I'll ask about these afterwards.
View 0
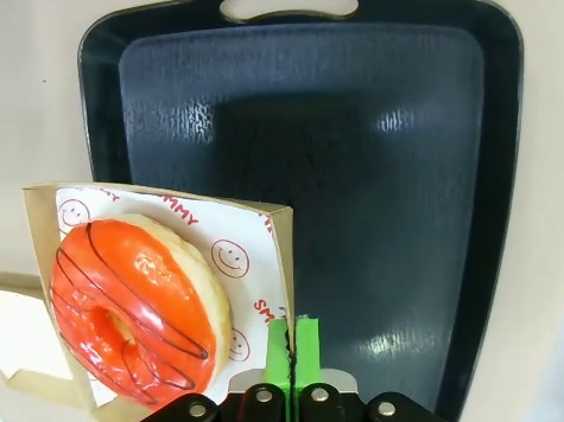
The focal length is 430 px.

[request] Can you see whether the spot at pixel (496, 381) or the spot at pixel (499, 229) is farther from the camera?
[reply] the spot at pixel (496, 381)
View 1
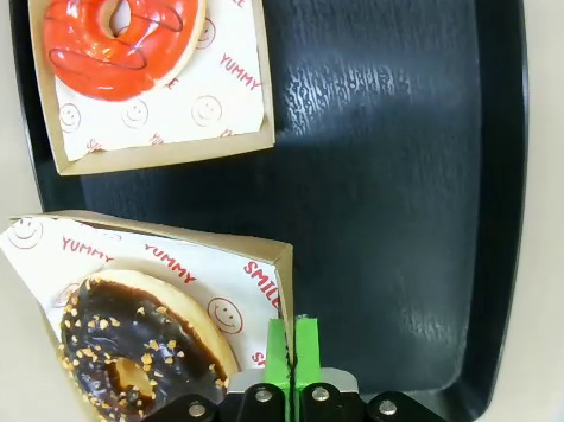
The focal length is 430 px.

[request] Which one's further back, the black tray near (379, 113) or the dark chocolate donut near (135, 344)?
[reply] The black tray sits farther back.
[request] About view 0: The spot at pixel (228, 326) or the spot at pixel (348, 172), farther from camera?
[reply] Looks like the spot at pixel (348, 172).
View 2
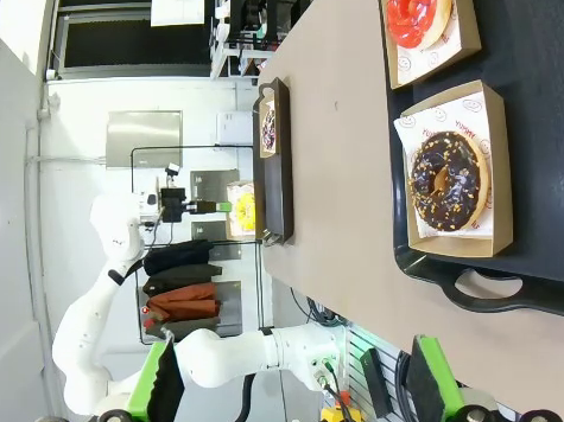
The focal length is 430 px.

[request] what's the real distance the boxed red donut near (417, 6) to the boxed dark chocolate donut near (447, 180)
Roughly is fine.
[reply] Roughly 18 cm.
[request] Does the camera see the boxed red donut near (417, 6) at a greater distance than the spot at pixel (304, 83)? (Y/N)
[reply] N.
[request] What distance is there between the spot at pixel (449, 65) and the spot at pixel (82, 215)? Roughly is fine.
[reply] ~420 cm
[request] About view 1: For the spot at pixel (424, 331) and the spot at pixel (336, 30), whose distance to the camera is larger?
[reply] The spot at pixel (424, 331) is the more distant one.
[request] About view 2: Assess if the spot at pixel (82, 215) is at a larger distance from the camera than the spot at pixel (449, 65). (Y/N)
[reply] Y.
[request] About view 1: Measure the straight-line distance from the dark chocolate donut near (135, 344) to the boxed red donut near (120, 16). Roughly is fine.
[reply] About 17 cm apart.
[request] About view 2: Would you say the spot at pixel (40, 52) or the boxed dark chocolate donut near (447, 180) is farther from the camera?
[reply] That would be the spot at pixel (40, 52).
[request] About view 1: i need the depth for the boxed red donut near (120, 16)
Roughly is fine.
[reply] Close to 21 cm.
